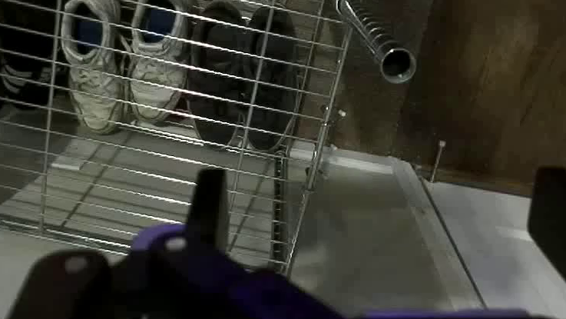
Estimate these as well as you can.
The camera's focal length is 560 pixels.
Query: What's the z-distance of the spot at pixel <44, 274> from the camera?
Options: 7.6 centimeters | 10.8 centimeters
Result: 10.8 centimeters
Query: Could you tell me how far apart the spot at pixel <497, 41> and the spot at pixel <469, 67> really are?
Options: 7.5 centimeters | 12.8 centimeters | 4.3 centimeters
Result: 7.5 centimeters
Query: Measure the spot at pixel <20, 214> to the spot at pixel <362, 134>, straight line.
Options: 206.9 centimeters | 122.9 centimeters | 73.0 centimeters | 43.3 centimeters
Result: 73.0 centimeters
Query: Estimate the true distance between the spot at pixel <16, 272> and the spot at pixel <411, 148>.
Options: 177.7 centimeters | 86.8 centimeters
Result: 86.8 centimeters
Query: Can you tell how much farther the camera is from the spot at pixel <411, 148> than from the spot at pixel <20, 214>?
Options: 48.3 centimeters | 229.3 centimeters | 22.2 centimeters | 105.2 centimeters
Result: 48.3 centimeters
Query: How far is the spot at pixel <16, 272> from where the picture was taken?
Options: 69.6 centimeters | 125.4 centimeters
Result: 69.6 centimeters
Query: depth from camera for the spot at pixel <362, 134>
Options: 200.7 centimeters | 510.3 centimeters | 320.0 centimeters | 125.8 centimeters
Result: 125.8 centimeters
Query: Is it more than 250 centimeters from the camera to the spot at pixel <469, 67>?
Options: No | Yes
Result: No
